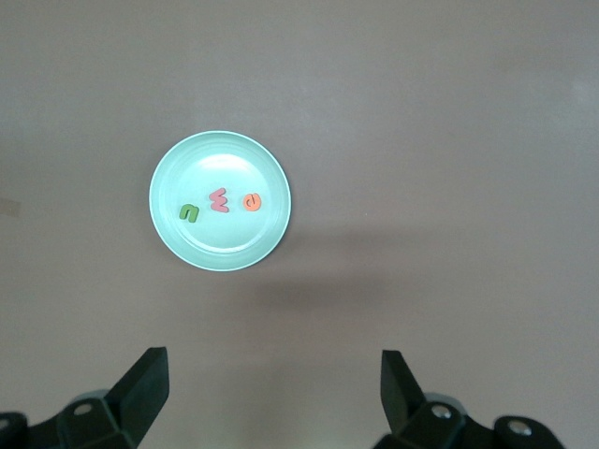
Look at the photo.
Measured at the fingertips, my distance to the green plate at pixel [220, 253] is 0.39 metres.
